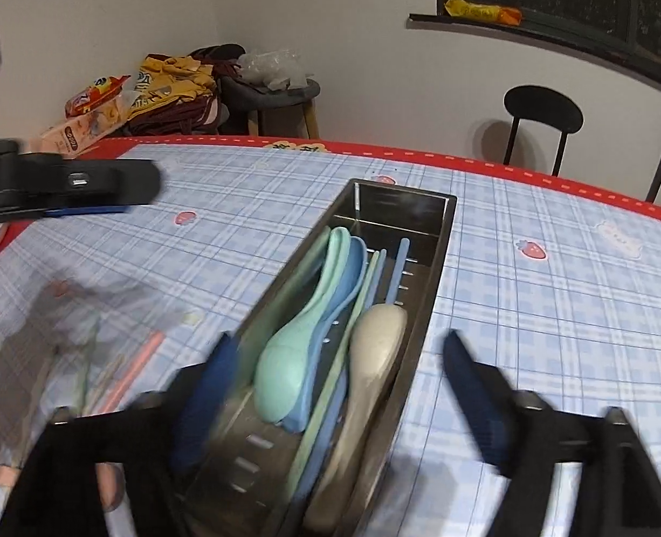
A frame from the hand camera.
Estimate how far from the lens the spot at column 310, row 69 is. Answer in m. 1.041
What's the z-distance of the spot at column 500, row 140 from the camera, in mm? 982
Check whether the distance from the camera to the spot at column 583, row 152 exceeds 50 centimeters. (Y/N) Y
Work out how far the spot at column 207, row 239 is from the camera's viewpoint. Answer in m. 0.303
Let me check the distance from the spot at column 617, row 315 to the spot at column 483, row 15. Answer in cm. 98.2
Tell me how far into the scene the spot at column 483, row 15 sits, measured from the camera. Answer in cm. 70.9
